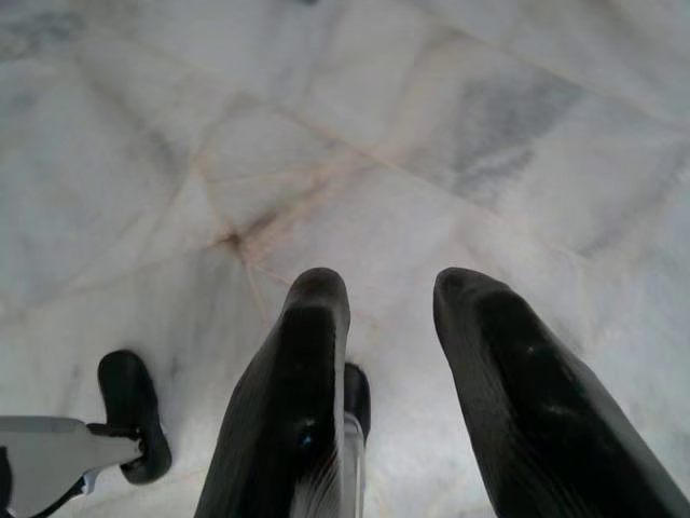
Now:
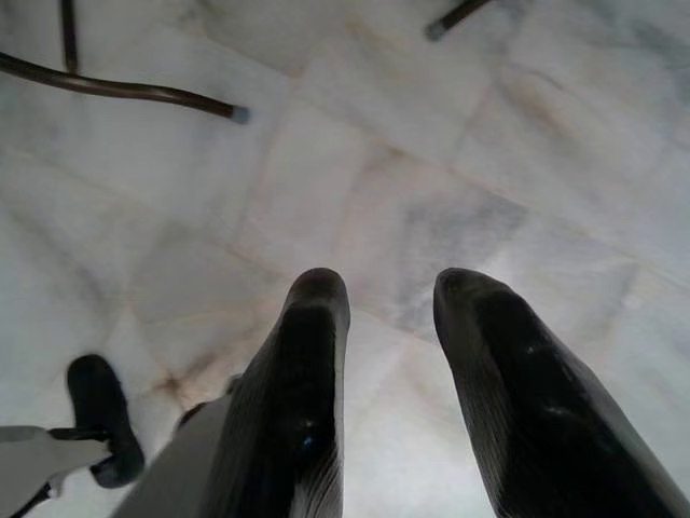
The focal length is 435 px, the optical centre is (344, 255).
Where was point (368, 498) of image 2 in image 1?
[419, 352]
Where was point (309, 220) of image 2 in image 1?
[371, 93]
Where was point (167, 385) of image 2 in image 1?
[230, 240]
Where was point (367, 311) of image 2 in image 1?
[422, 177]
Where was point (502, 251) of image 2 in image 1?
[557, 126]
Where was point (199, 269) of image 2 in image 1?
[265, 135]
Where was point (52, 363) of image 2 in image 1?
[123, 217]
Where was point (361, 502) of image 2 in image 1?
[412, 356]
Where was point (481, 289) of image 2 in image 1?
on the gripper
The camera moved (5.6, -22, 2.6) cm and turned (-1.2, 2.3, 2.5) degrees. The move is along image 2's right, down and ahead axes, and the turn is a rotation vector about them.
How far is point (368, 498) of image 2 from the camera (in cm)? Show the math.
Same point in image 1: (419, 352)
Lens distortion: small
With the camera's turn undone = (419, 352) rotated by (1.2, -2.3, -2.5) degrees = (405, 339)
Shift in y = 339 - 498 = -159 px
Pixels from centre = 339 - 255 = 84 px
Depth = (focal length × move down - pixels from centre × move ahead) / shift = (435 × (-22) - 84 × 2.6) / (-159) = (-9570 - 218.4) / (-159) = -9788.4 / (-159) = 61.6 cm
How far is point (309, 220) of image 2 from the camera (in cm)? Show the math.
Same point in image 1: (371, 93)
Lens distortion: small
With the camera's turn undone = (371, 93) rotated by (1.2, -2.3, -2.5) degrees = (346, 82)
Shift in y = 82 - 220 = -138 px
Pixels from centre = 82 - 255 = -173 px
Depth = (focal length × move down - pixels from centre × move ahead) / shift = (435 × (-22) - (-173) × 2.6) / (-138) = (-9570 - (-449.8)) / (-138) = -9120.2 / (-138) = 66.1 cm
